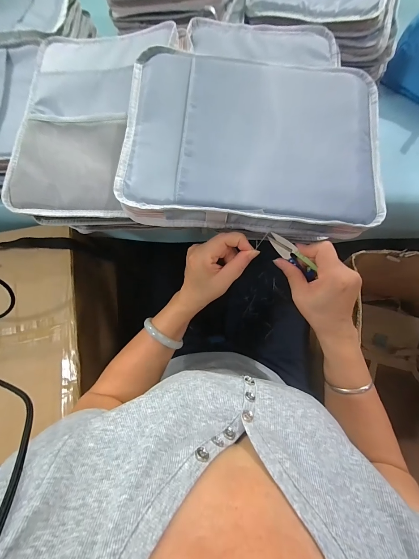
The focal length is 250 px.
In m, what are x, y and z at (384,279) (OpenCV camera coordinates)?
(0.551, 0.001, 0.791)

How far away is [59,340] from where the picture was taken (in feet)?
1.46

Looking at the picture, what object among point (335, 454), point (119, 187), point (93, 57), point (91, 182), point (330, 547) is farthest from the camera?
point (93, 57)

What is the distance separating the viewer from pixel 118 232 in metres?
0.52

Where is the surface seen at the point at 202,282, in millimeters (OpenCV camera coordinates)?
(-10, 4, 325)

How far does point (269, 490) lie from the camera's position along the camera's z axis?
18.2cm

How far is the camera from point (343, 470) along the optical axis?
20.6cm

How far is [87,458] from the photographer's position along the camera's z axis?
7.62 inches

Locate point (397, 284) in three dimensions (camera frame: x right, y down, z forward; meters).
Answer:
(0.575, 0.016, 0.769)

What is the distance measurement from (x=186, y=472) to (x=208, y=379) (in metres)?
0.10

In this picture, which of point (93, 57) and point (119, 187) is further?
point (93, 57)

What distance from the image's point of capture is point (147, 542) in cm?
14.5

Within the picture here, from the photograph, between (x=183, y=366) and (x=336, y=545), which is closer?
(x=336, y=545)

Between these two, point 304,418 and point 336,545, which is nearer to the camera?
point 336,545

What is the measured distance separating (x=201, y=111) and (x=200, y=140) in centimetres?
4.1

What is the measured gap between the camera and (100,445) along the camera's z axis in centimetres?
20.4

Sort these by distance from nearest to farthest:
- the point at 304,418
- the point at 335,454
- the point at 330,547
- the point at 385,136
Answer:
the point at 330,547 < the point at 335,454 < the point at 304,418 < the point at 385,136

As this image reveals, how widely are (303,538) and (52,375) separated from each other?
43.0 centimetres

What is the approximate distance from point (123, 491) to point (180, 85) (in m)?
0.41

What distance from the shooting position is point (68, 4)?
1.616 ft

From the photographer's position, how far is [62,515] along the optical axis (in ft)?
0.52

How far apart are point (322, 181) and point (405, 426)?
731mm

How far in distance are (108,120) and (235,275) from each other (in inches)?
11.50
